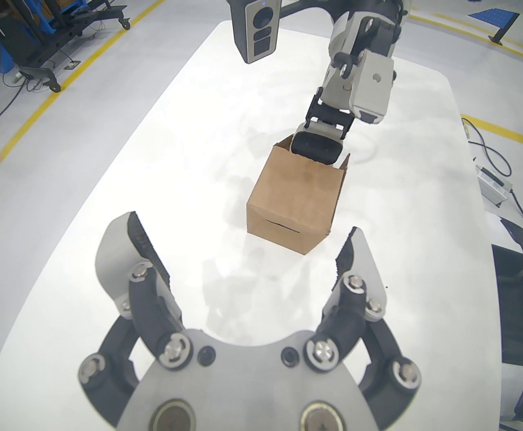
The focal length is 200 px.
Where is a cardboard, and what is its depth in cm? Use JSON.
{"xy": [293, 201], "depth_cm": 18.6}
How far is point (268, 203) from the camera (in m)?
0.18
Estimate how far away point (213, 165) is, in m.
0.30
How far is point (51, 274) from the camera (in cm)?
22.5
